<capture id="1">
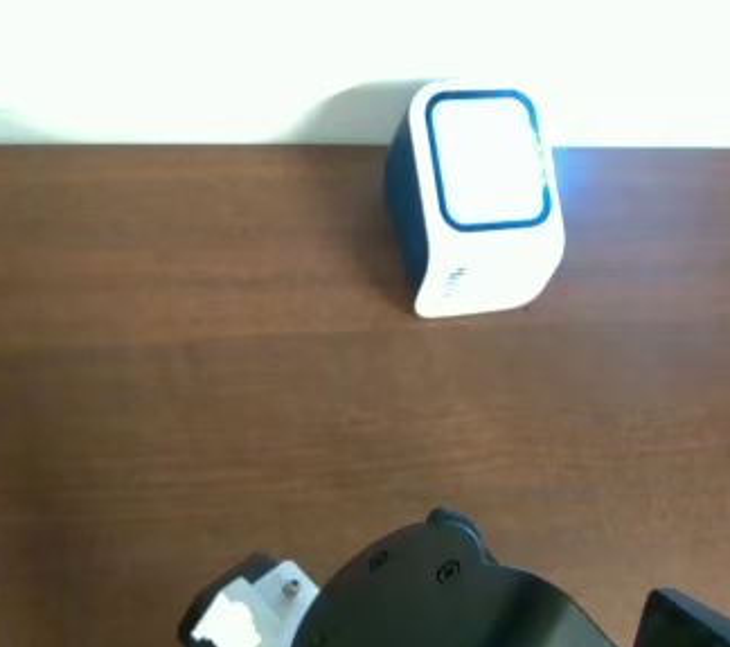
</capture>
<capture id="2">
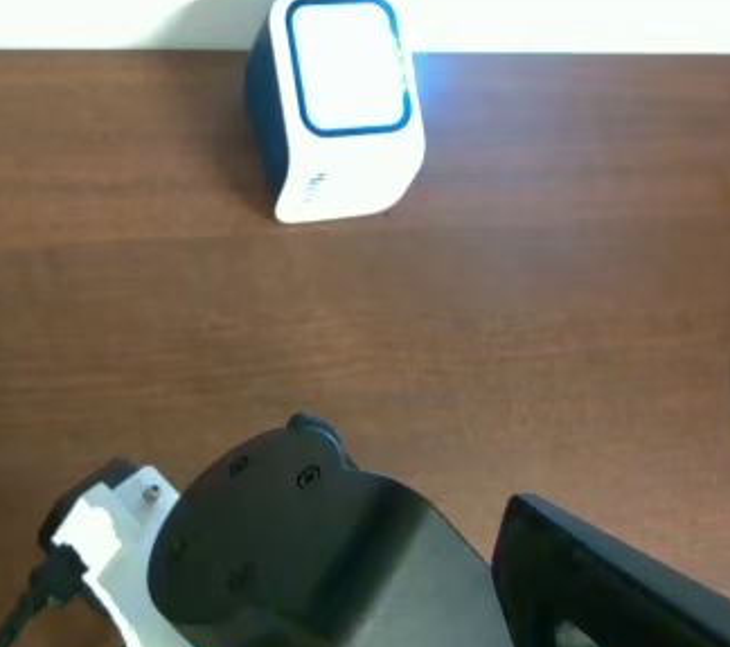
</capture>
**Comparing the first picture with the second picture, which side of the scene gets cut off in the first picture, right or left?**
right

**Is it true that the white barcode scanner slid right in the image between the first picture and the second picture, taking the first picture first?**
no

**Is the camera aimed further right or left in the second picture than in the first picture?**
right

